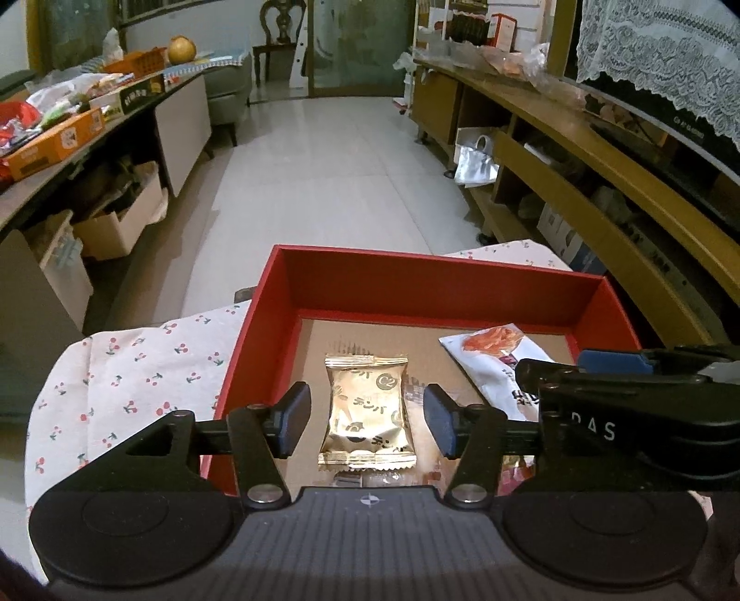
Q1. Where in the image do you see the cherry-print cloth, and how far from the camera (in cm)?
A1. [134, 370], 24 centimeters

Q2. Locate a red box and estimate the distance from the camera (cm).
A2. [434, 278], 27 centimeters

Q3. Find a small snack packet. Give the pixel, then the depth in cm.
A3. [367, 419], 18 centimeters

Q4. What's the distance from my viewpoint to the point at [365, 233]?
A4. The distance from the camera to the point at [365, 233] is 90 centimeters.

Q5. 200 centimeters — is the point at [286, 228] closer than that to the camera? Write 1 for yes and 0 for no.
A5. 1

